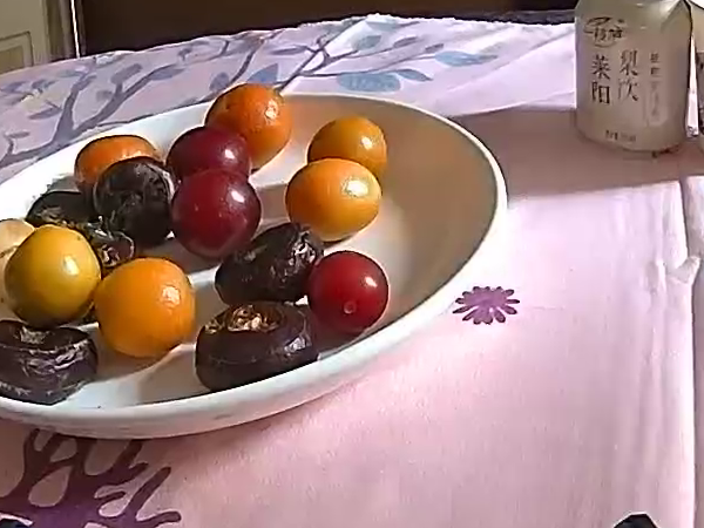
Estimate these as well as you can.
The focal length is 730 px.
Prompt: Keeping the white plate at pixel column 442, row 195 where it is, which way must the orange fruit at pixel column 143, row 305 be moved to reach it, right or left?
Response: right

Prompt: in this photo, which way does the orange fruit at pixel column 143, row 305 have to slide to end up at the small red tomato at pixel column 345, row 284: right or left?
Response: right

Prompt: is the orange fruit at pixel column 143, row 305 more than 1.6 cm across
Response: Yes.

